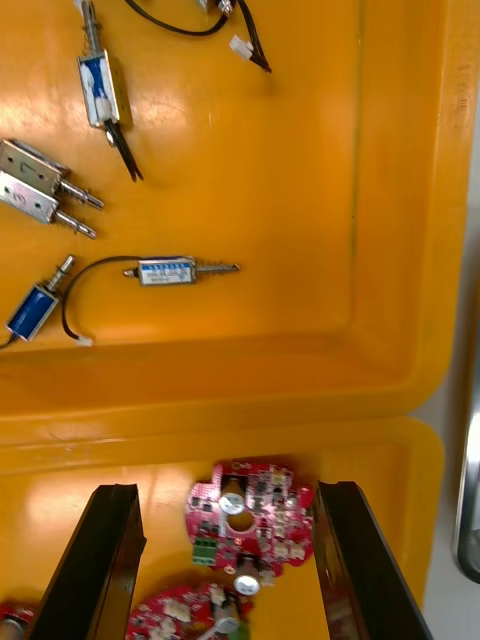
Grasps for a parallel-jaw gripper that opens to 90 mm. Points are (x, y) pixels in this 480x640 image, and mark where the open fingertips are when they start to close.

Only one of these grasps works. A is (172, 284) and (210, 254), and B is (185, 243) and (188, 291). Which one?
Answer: B

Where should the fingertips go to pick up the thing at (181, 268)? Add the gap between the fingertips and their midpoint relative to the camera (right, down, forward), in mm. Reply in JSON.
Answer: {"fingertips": [[189, 235], [191, 299]], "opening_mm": 35, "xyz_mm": [-22, -23, 215]}

